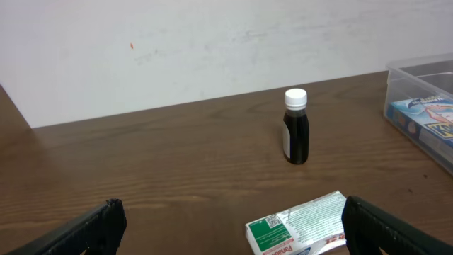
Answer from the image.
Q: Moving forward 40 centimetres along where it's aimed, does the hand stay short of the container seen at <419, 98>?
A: no
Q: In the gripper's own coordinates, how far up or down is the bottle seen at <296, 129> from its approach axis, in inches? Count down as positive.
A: 2.9
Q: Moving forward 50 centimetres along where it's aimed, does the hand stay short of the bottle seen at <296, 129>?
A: no
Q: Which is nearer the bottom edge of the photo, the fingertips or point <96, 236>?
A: point <96, 236>
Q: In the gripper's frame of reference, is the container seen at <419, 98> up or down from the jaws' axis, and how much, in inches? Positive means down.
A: 1.3
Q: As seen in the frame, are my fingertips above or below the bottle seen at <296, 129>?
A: below
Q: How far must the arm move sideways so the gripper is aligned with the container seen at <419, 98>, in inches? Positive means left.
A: -10.9
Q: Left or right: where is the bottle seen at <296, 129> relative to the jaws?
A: right
